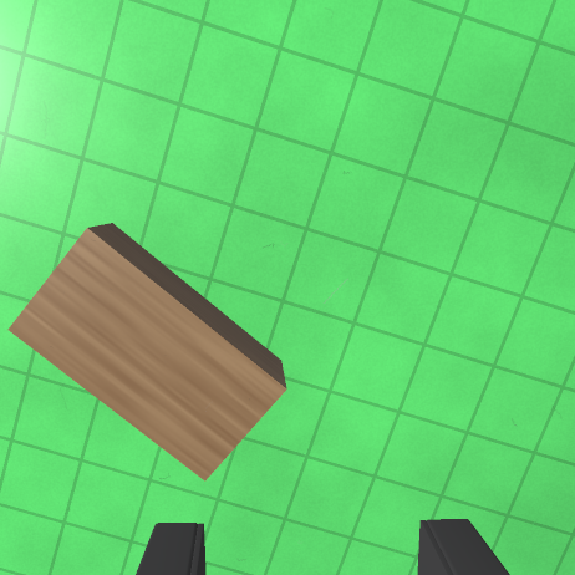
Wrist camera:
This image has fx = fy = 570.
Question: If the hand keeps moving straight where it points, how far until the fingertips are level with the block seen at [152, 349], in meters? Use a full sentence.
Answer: Measured along the approach axis, the fingertips are short of the block seen at [152, 349] by 0.081 meters.

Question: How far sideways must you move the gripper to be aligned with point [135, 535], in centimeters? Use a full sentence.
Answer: The sideways correction needed to align the end effector with point [135, 535] is 5.2 centimeters to the left.

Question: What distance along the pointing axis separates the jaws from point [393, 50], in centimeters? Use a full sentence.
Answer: For the fingertips to be even with point [393, 50], the arm must advance 11.4 centimeters.

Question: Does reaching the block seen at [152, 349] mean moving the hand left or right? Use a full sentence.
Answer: To reach the block seen at [152, 349], the hand has to go left.

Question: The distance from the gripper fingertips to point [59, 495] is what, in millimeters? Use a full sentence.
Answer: From the fingertips, the distance to point [59, 495] comes to 147 millimeters.

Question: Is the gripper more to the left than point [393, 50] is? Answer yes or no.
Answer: yes

